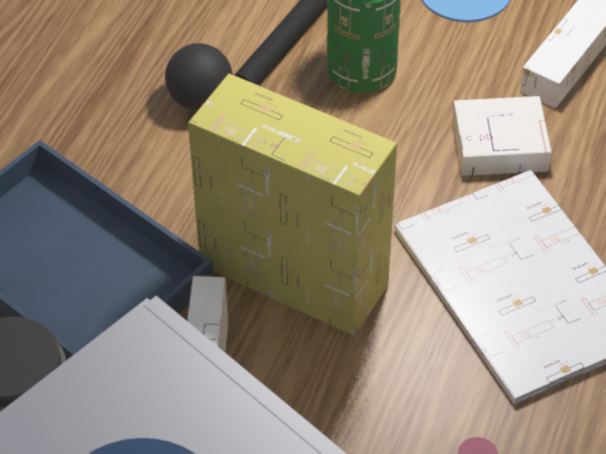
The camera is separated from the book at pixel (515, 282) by 5.0 feet.
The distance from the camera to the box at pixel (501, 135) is 5.3 feet.
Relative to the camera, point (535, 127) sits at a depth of 5.3 feet.
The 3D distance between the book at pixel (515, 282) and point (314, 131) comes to 0.9 feet.
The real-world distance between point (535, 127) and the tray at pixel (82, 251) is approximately 1.5 feet.
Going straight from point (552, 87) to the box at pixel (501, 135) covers 0.3 feet.
